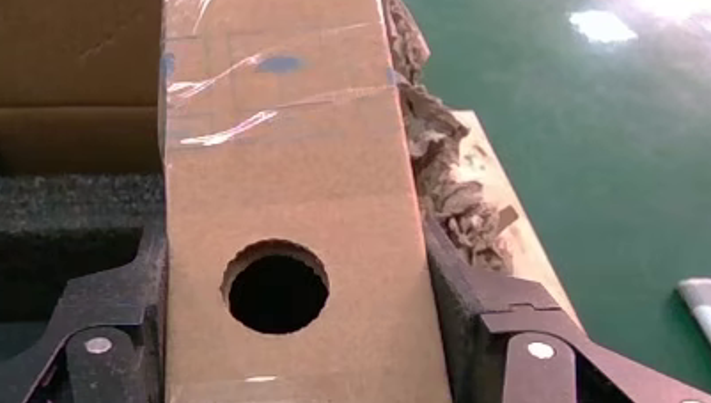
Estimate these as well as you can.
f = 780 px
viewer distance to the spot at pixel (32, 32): 40.0 centimeters
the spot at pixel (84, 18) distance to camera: 40.1 centimeters
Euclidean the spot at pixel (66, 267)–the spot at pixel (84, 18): 13.4 centimeters
